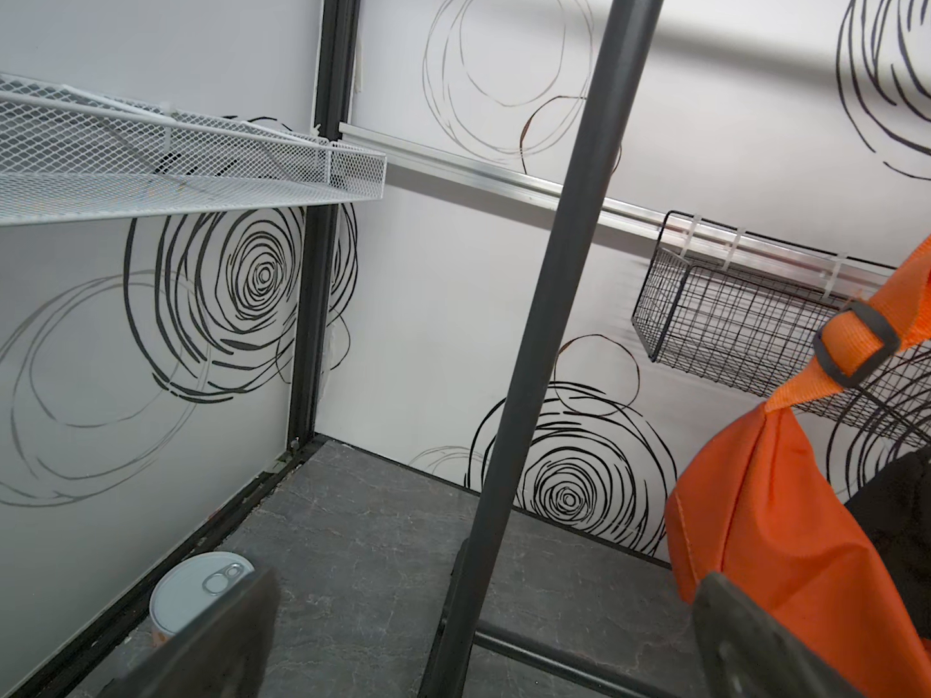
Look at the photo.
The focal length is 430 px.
Which side of the image centre has room free of the strap near <920, 297>, left or right?
(A) left
(B) right
Answer:
A
If the gripper moved a little to the left in this view, would it get closer to the black buckle near <859, 306>?
(A) no
(B) yes
Answer:
A
